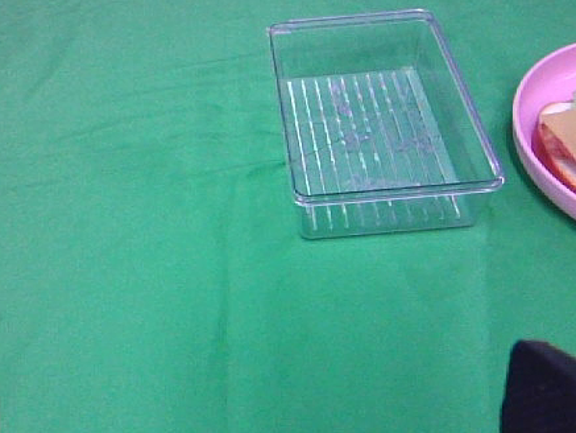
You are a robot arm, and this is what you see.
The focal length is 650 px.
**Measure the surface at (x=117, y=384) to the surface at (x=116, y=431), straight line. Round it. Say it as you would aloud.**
Three centimetres.

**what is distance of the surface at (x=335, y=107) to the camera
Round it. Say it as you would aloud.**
Fifty-three centimetres.

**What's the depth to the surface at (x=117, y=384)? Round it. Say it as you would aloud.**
Thirty-eight centimetres.

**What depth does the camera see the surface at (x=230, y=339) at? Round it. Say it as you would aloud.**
Forty centimetres.

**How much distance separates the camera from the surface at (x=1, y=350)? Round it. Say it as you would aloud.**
Thirty-nine centimetres.

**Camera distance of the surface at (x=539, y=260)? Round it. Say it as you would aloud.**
Forty-four centimetres.

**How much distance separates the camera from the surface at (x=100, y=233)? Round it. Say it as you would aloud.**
Forty-five centimetres.

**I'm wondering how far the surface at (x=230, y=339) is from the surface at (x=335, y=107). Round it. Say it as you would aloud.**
Twenty-two centimetres.

